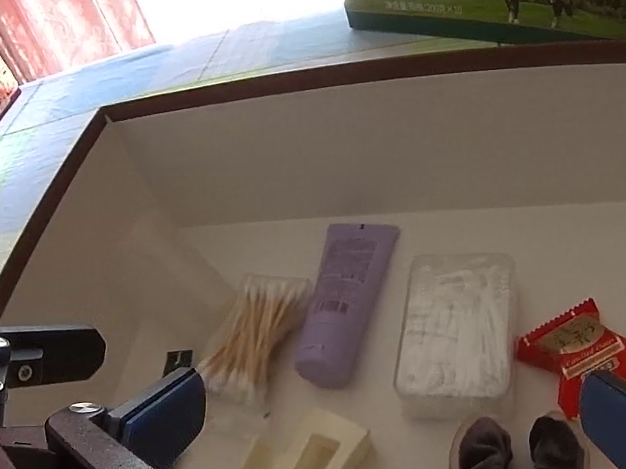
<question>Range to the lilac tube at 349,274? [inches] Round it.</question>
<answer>The lilac tube at 349,274 sits about 13 inches away.</answer>
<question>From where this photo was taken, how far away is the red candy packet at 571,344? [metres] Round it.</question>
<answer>I'd estimate 0.25 metres.</answer>
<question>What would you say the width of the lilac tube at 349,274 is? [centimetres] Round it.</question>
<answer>It's about 3 centimetres across.</answer>
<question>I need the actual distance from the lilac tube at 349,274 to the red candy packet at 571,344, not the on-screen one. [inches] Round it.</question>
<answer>Around 5 inches.</answer>
